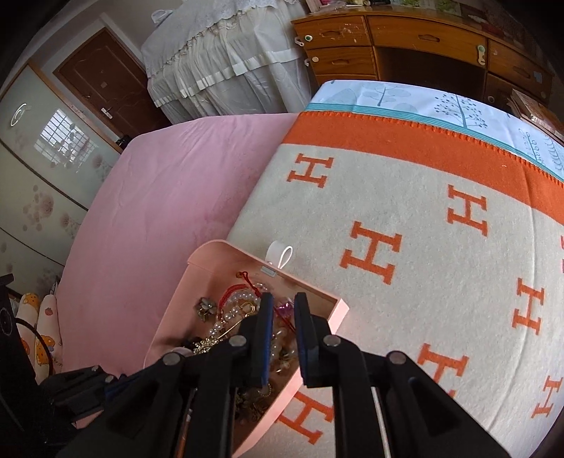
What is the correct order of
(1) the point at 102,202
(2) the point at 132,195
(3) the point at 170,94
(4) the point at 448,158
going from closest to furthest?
(4) the point at 448,158, (2) the point at 132,195, (1) the point at 102,202, (3) the point at 170,94

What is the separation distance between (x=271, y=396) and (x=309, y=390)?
0.105ft

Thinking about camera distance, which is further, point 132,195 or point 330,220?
point 132,195

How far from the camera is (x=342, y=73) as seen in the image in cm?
76.9

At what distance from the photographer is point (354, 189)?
199 millimetres

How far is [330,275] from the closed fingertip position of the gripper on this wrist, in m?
0.06

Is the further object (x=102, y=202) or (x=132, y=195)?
(x=102, y=202)

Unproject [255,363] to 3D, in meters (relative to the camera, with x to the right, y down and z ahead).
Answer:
(-0.009, 0.041, 0.064)

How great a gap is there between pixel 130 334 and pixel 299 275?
529 millimetres

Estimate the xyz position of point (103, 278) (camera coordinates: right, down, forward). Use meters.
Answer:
(-0.688, 0.135, 0.606)

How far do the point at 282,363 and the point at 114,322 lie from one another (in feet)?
2.05

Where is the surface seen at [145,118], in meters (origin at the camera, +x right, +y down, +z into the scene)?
(-1.838, -1.664, 2.104)

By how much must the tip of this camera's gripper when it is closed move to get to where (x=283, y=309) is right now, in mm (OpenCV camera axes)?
(0, 16, 33)

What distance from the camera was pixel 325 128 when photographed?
0.25m

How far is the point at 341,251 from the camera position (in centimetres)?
18.0

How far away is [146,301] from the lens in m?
0.44

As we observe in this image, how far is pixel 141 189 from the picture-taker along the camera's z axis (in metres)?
0.70

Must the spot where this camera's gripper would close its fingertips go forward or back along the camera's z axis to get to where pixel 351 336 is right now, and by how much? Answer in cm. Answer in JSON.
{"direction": "forward", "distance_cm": 2.0}

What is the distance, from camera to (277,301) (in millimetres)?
173

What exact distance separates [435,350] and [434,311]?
0.100 ft

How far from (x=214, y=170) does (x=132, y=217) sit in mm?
404

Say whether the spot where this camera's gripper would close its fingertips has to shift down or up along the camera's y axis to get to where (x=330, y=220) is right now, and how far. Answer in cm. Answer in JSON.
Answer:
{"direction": "up", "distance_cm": 5.7}

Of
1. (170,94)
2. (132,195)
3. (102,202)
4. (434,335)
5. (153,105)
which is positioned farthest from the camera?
(153,105)

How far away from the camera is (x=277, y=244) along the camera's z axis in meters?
0.17

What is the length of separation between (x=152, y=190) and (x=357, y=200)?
718 mm

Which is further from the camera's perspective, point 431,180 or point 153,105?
point 153,105

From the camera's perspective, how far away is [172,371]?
0.175 feet
